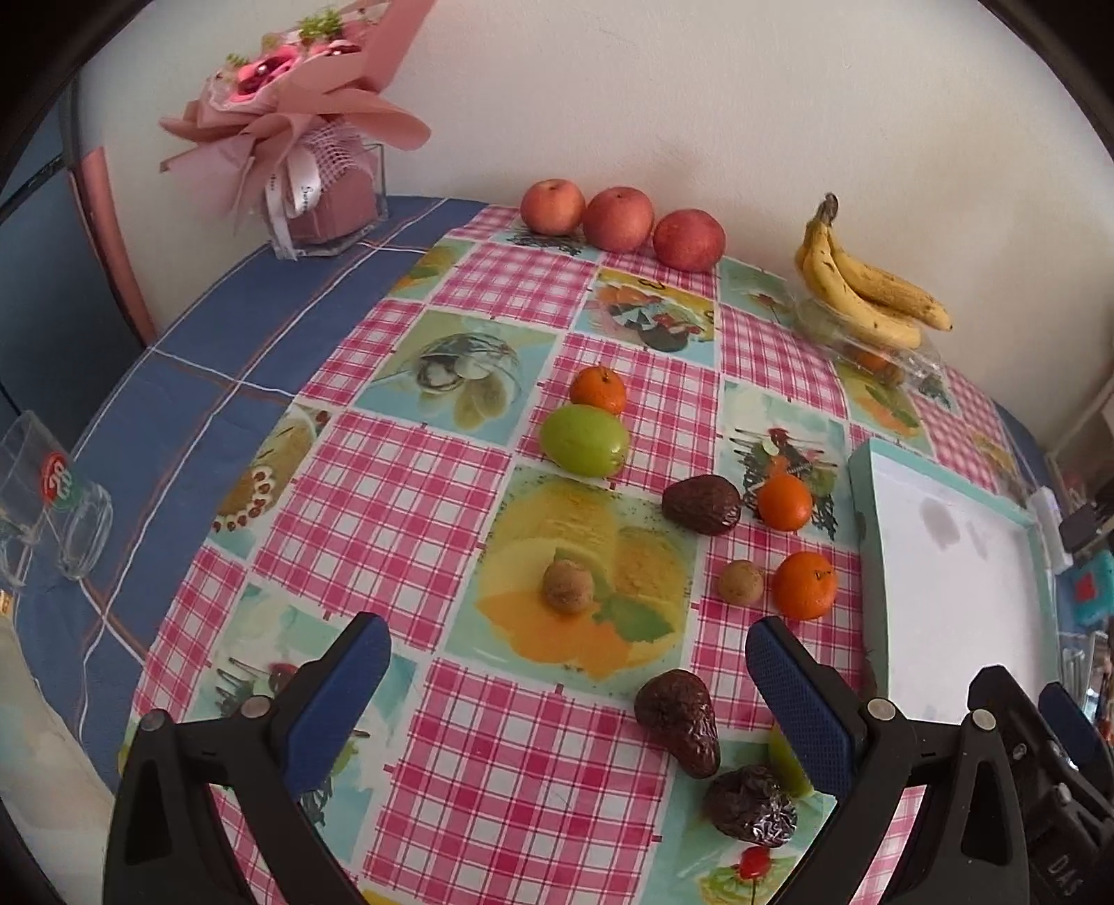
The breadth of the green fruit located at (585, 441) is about 5 cm.
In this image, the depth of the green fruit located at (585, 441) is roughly 23 cm.
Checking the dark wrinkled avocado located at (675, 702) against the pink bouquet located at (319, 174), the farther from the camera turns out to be the pink bouquet.
